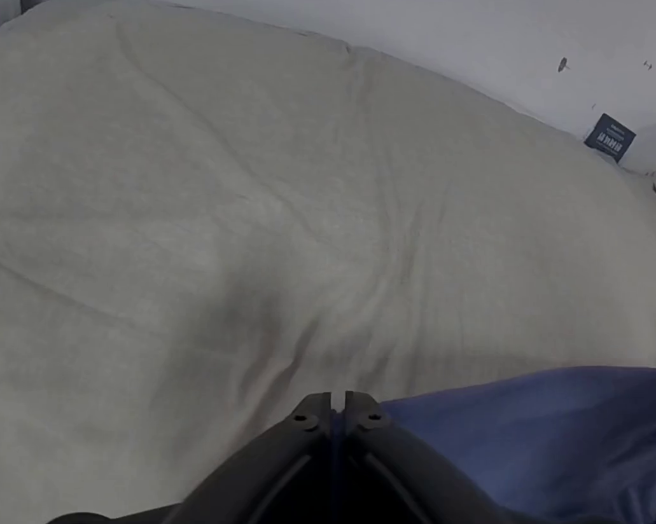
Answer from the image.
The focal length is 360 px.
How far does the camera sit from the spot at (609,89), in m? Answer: It's 0.780 m away.
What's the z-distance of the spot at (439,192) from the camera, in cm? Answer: Estimated at 46.3 cm.
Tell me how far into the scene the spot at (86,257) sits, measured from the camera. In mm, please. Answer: 271 mm from the camera.
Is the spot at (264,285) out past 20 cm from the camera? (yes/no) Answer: Yes
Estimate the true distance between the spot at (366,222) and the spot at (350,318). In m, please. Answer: Looks like 0.120 m.
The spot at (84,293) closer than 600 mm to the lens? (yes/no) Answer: Yes
